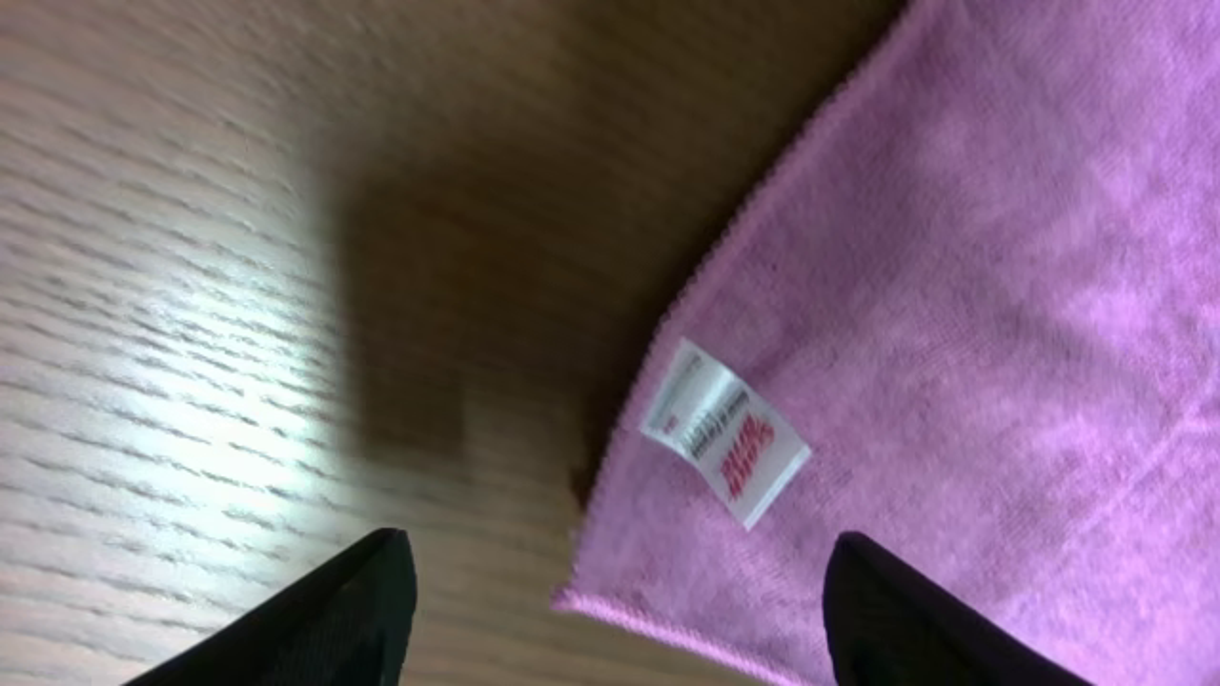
To reach the small white tag, does the cloth at (950, 292) need to go left or right, judging by the image?
left
Compared with 0.89 cm, is the small white tag wider? (yes/no)
yes
The small white tag stays where it is. Does the cloth at (950, 292) need to move up or down in the image to get there?
down
